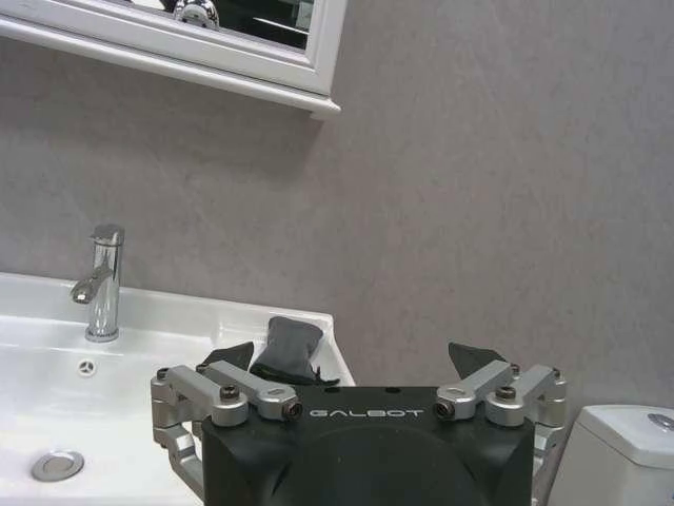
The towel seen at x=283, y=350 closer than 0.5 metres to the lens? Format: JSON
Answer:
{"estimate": false}
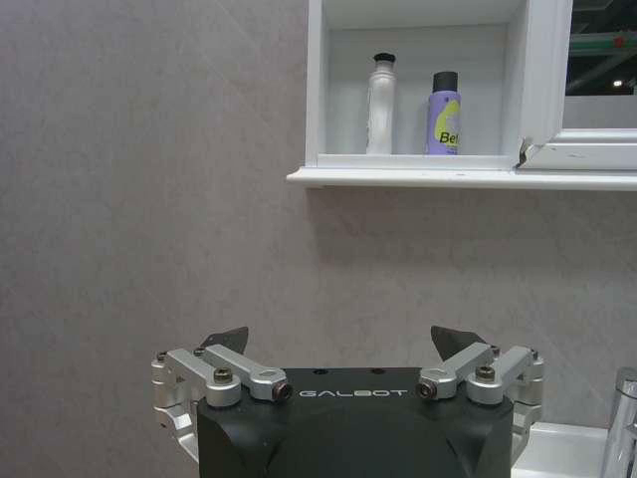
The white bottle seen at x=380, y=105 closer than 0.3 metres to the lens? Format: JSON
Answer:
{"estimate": false}
